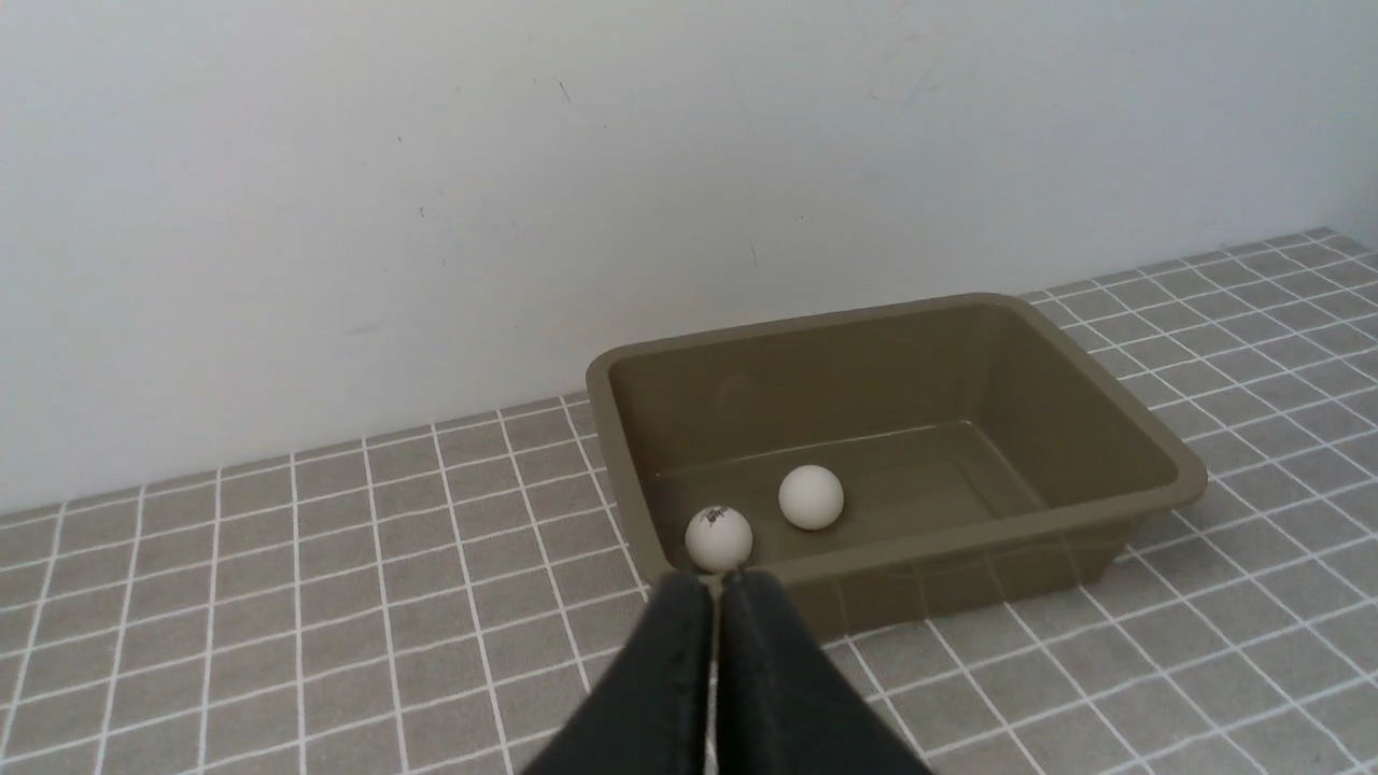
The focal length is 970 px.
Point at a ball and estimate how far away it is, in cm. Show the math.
Position in the image: (811, 488)
Endpoints: (778, 497), (843, 497)
Apparent size = 843 − 778 = 65 px
Actual size ≈ 4.0 cm
Distance = focal length × actual size ÷ apparent size = 970 × 4.0 ÷ 65 = 59.7 cm
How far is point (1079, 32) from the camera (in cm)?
70.8
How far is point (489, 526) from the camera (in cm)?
62.4
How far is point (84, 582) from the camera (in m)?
0.586
